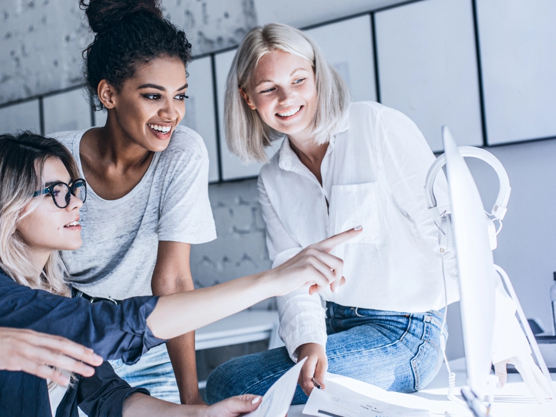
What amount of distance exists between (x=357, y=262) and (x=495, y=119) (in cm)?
81

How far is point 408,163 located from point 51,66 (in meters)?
2.46

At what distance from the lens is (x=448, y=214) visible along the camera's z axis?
1206 millimetres

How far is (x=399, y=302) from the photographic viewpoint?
5.30ft

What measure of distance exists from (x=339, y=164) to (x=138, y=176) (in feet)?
1.78

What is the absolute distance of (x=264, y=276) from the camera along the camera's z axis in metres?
1.12

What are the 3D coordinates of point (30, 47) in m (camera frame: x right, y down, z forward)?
(-1.39, -0.90, 3.53)

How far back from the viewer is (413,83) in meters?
2.31

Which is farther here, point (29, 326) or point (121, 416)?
point (121, 416)

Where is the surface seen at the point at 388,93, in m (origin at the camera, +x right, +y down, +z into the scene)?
(0.39, -0.41, 2.37)

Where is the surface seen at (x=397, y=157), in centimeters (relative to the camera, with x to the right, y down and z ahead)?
(29, -12, 163)

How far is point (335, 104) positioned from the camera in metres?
1.69

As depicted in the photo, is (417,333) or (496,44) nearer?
(417,333)

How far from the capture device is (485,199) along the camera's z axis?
2.24 metres

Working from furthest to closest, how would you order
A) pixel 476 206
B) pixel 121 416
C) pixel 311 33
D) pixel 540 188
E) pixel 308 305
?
pixel 311 33
pixel 540 188
pixel 308 305
pixel 121 416
pixel 476 206

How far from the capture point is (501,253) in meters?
2.20

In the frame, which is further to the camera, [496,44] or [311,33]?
[311,33]

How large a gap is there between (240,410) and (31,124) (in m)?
2.75

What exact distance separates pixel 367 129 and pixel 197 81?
4.51 ft

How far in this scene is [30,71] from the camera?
3.53 m

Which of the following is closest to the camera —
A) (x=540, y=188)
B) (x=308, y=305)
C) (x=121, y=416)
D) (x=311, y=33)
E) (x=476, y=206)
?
(x=476, y=206)

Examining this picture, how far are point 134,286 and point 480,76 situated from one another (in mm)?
1289

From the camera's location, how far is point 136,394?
49.9 inches
